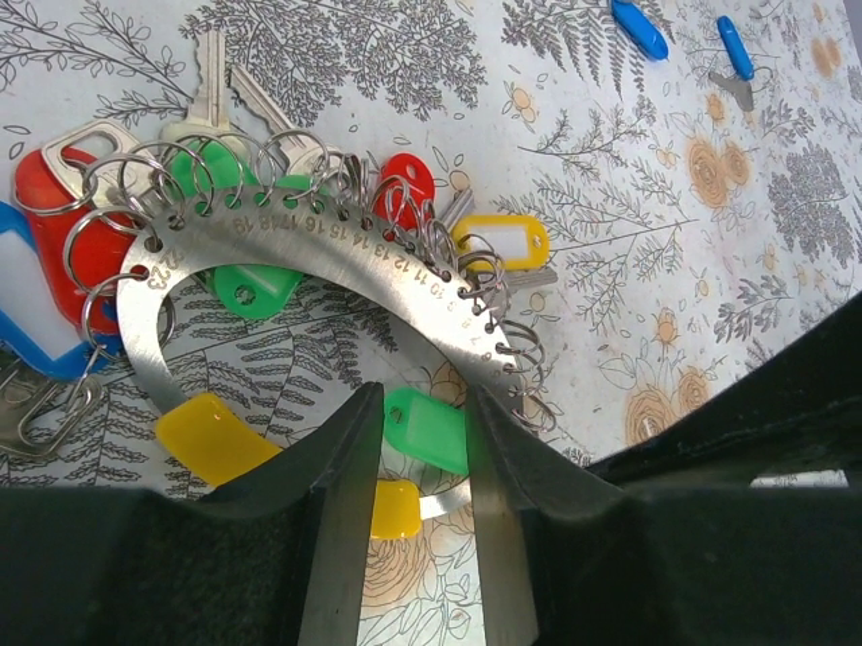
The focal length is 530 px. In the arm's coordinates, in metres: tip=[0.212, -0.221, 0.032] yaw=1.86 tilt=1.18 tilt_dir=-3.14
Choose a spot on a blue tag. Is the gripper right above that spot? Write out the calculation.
Blue tag: at (37, 333)
Where the gripper would land: (388, 399)
Offset right in the image ≈ -0.091 m
Offset up in the image ≈ 0.012 m
Image right, in the arm's axes = (cos(yaw), sin(yaw)) = (cos(1.86), sin(1.86)) = (-0.285, 0.958)
Image up, in the arm's axes = (-sin(yaw), cos(yaw)) = (-0.958, -0.285)
Move = offset right × image right + offset up × image up = -0.091 × (-0.285, 0.958) + 0.012 × (-0.958, -0.285) = (0.014, -0.091) m
Goal = tip + move = (0.212, -0.221) + (0.014, -0.091) = (0.226, -0.312) m
Distance to move = √(0.014² + (-0.091)²) = 0.092 m
Lined up (within 0.02 m)? 0.092 ≥ 0.02, so no
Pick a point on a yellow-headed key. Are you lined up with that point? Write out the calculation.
Yellow-headed key: at (519, 238)
Where the gripper would land: (388, 399)
Offset right in the image ≈ 0.057 m
Offset up in the image ≈ 0.065 m
Image right, in the arm's axes = (cos(yaw), sin(yaw)) = (cos(1.86), sin(1.86)) = (-0.285, 0.958)
Image up, in the arm's axes = (-sin(yaw), cos(yaw)) = (-0.958, -0.285)
Move = offset right × image right + offset up × image up = 0.057 × (-0.285, 0.958) + 0.065 × (-0.958, -0.285) = (-0.079, 0.036) m
Goal = tip + move = (0.212, -0.221) + (-0.079, 0.036) = (0.133, -0.185) m
Distance to move = √((-0.079)² + 0.036²) = 0.087 m
Lined up (within 0.02 m)? 0.087 ≥ 0.02, so no
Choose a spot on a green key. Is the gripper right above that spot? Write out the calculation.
Green key: at (423, 427)
Where the gripper would land: (388, 399)
Offset right in the image ≈ 0.012 m
Offset up in the image ≈ -0.009 m
Image right, in the arm's axes = (cos(yaw), sin(yaw)) = (cos(1.86), sin(1.86)) = (-0.285, 0.958)
Image up, in the arm's axes = (-sin(yaw), cos(yaw)) = (-0.958, -0.285)
Move = offset right × image right + offset up × image up = 0.012 × (-0.285, 0.958) + (-0.009) × (-0.958, -0.285) = (0.005, 0.014) m
Goal = tip + move = (0.212, -0.221) + (0.005, 0.014) = (0.217, -0.207) m
Distance to move = √(0.005² + 0.014²) = 0.015 m
Lined up (within 0.02 m)? 0.015 < 0.02, so yes
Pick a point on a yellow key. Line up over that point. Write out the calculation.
Yellow key: at (396, 518)
Where the gripper would land: (388, 399)
Offset right in the image ≈ 0.003 m
Offset up in the image ≈ -0.035 m
Image right, in the arm's axes = (cos(yaw), sin(yaw)) = (cos(1.86), sin(1.86)) = (-0.285, 0.958)
Image up, in the arm's axes = (-sin(yaw), cos(yaw)) = (-0.958, -0.285)
Move = offset right × image right + offset up × image up = 0.003 × (-0.285, 0.958) + (-0.035) × (-0.958, -0.285) = (0.033, 0.013) m
Goal = tip + move = (0.212, -0.221) + (0.033, 0.013) = (0.245, -0.208) m
Distance to move = √(0.033² + 0.013²) = 0.035 m
Lined up before moving (within 0.02 m)? 0.035 ≥ 0.02, so no
